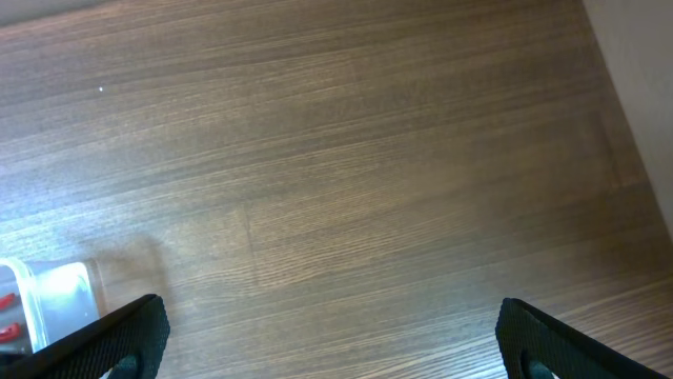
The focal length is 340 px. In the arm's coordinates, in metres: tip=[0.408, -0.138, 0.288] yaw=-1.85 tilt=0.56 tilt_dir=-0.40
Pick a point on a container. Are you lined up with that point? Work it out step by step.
Container: pixel (53, 308)
Spot straight below the gripper: (315, 251)
Error right in the image ≈ -0.285 m
Error up in the image ≈ -0.064 m
Image right, in the arm's axes = (cos(yaw), sin(yaw)) = (cos(-1.85), sin(-1.85)) = (-0.276, -0.961)
Image up, in the arm's axes = (-sin(yaw), cos(yaw)) = (0.961, -0.276)
Move = error right × image right + error up × image up = -0.285 × (-0.276, -0.961) + (-0.064) × (0.961, -0.276) = (0.017, 0.292) m
Target = tip + move = (0.408, -0.138) + (0.017, 0.292) = (0.425, 0.154) m
Length of the move = √(0.017² + 0.292²) = 0.292 m
Lined up (within 0.02 m)? 0.292 ≥ 0.02, so no
